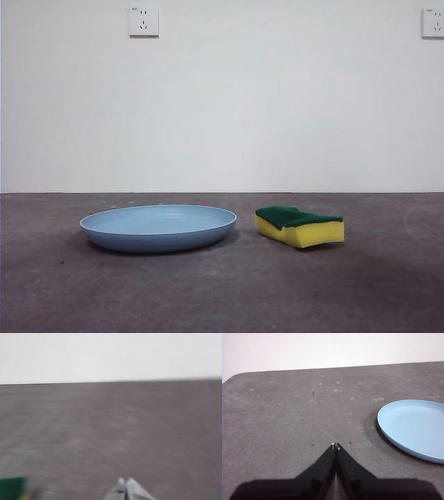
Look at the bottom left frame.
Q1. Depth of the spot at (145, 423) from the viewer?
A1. 55.6 centimeters.

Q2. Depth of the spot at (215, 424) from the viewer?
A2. 52.1 centimeters.

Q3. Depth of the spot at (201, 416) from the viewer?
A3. 55.8 centimeters.

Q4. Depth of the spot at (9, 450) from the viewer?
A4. 51.2 centimeters.

